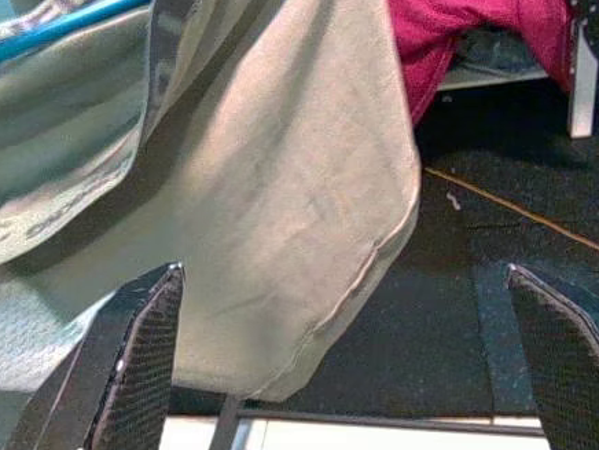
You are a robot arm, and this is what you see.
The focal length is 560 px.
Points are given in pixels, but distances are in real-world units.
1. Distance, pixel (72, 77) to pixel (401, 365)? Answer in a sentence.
That's roughly 832 mm.
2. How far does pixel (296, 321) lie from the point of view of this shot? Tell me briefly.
Depth: 311 mm.
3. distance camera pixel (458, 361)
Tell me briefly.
About 924 mm from the camera.
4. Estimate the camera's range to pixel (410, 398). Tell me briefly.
Roughly 896 mm.
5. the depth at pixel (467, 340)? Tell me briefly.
Close to 951 mm.
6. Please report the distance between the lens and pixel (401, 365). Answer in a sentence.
It's about 942 mm away.
